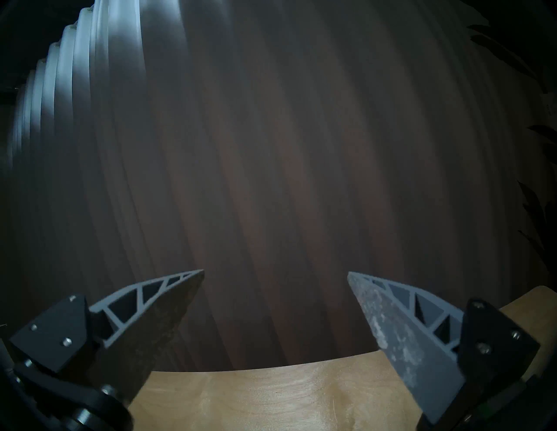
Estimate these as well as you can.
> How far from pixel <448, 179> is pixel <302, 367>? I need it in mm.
about 735 millimetres
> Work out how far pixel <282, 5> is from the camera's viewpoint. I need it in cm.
about 67.9 centimetres
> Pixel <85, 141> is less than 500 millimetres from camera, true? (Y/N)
N
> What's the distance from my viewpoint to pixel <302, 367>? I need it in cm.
about 27.7 centimetres
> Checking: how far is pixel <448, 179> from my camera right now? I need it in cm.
about 64.2 centimetres
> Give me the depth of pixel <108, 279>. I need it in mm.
about 1010 millimetres
